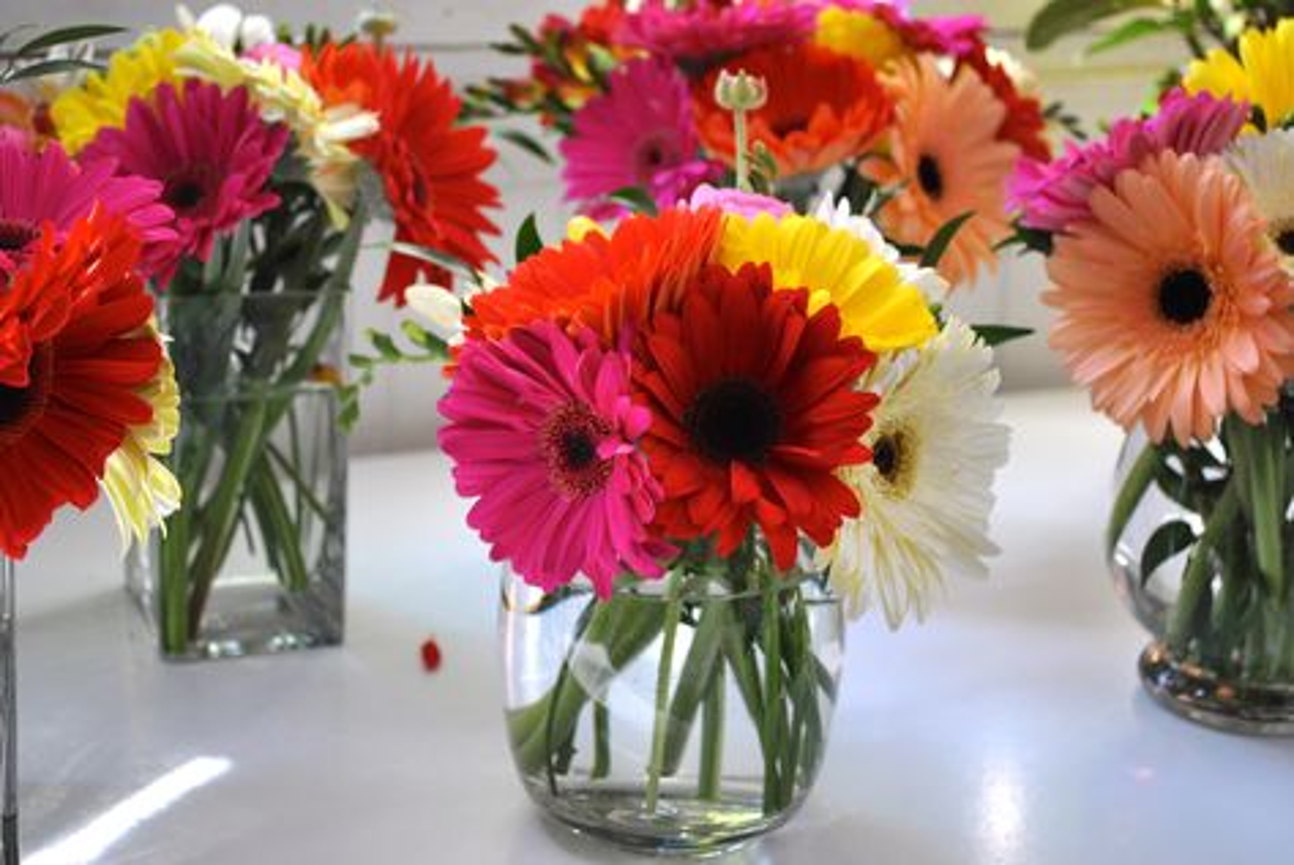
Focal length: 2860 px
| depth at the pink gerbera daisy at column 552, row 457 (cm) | 92.5 |
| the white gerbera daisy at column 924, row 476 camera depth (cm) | 97.3 |
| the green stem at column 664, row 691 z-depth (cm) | 100.4 |
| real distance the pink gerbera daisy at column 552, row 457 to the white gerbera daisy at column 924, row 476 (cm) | 13.4 |
